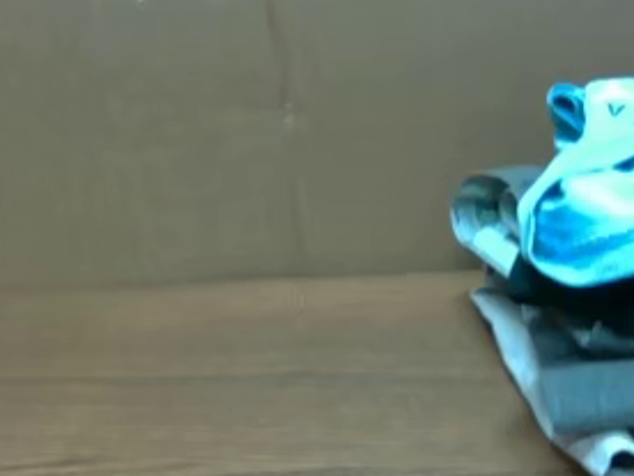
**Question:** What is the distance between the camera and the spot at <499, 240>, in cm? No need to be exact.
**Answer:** The camera is 51 cm from the spot at <499, 240>.

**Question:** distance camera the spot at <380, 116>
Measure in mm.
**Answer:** It's about 604 mm away.

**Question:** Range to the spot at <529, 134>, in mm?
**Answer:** The camera is 599 mm from the spot at <529, 134>.

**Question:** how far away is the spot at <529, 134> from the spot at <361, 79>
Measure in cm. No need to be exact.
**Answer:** I get 14 cm.

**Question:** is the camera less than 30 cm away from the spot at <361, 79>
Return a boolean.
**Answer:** false

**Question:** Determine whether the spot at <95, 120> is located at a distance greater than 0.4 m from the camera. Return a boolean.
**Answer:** true

